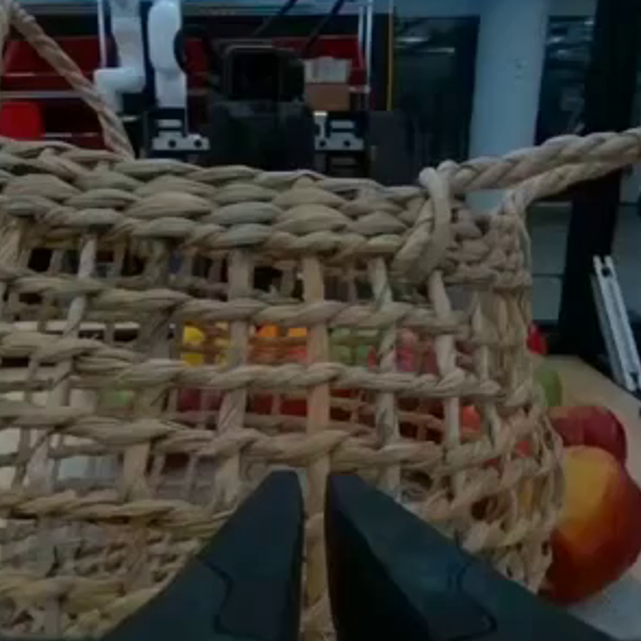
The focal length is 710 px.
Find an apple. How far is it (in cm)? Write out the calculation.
Position in the image: (598, 539)
Endpoints: (591, 594), (612, 454)
Span in the image = sqrt((612 - 591)^2 + (594 - 454)^2) = 142 px
True span ≈ 7.4 cm
Distance from the camera = focal length * true span / span in the image = 710 * 7.4 / 142 = 37.0 cm
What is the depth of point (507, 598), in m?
0.067
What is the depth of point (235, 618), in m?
0.063
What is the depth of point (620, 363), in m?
0.702
